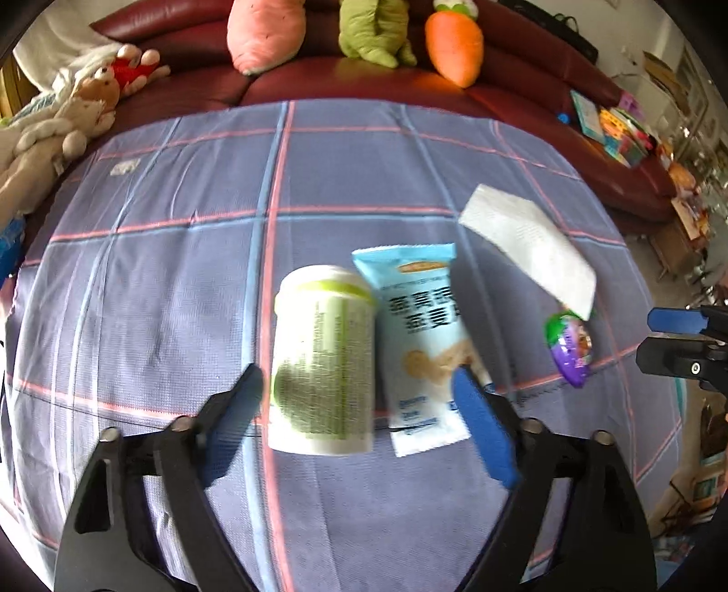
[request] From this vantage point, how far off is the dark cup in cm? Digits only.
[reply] Not in this picture.
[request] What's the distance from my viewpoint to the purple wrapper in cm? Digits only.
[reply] 17.4
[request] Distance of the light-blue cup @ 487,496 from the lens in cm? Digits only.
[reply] Light-blue cup not found.
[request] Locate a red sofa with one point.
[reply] 319,78
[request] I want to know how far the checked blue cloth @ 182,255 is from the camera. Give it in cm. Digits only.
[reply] 19.3
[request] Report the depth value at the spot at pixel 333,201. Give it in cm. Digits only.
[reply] 23.5
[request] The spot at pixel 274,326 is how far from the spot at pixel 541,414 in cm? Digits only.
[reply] 20.6
